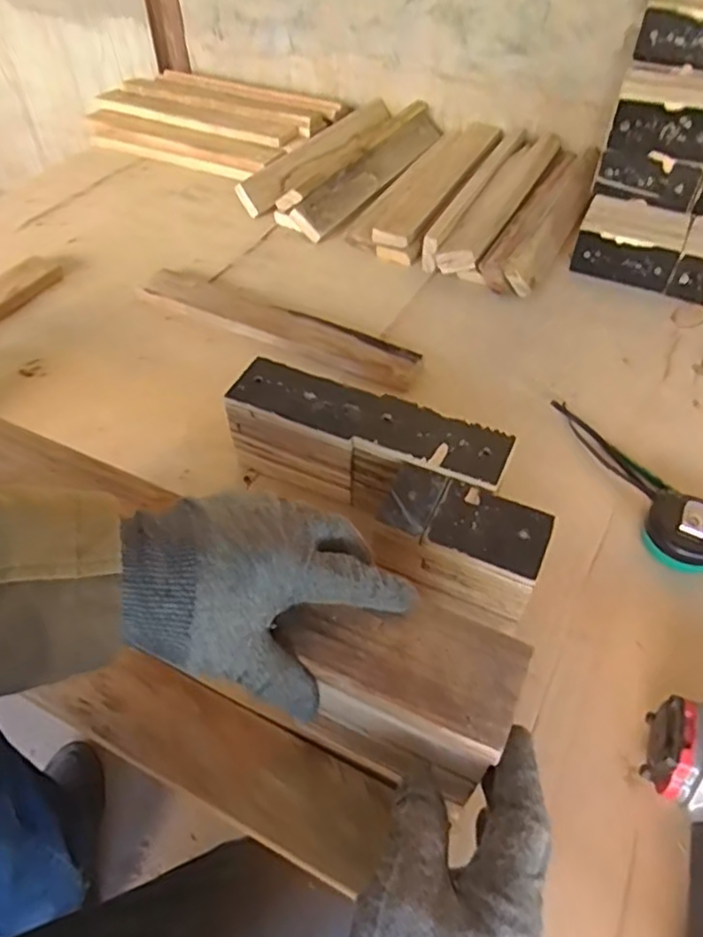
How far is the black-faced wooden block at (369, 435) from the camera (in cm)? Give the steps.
Edges: (224, 398), (495, 488)
True size ~ 24.5 cm
Apparent size = sqrt((495 - 224)**2 + (488 - 398)**2) = 286 px
Focal length ~ 640 px
Distance from the camera = focal length * true size / apparent size = 640 * 24.5 / 286 = 54.8 cm
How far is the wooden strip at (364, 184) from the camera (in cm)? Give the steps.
Edges: (301, 231), (436, 126)
True size ~ 25.5 cm
Apparent size = sqrt((436 - 301)**2 + (231 - 126)**2) = 171 px
Distance from the camera = focal length * true size / apparent size = 640 * 25.5 / 171 = 95.4 cm
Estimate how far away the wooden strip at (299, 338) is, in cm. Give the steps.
Edges: (148, 281), (414, 377)
True size ~ 31.8 cm
Apparent size = sqrt((414 - 148)**2 + (377 - 281)**2) = 283 px
Distance from the camera = focal length * true size / apparent size = 640 * 31.8 / 283 = 71.9 cm
